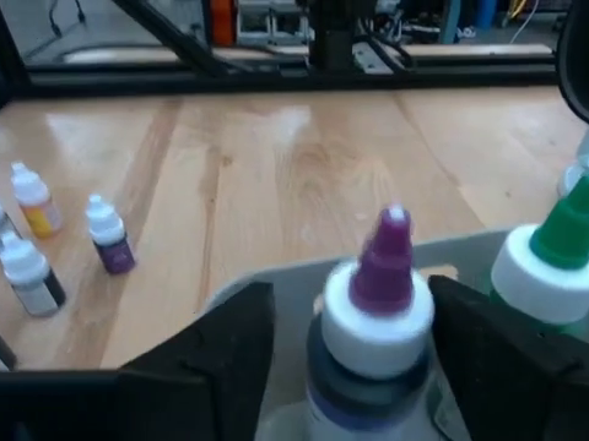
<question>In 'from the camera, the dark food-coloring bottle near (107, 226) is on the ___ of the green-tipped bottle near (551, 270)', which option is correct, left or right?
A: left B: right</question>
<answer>A: left</answer>
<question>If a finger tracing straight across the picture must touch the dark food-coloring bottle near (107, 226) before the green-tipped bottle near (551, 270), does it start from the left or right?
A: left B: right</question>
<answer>A: left</answer>
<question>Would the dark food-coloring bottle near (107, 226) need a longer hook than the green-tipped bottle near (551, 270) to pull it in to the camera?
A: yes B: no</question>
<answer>A: yes</answer>
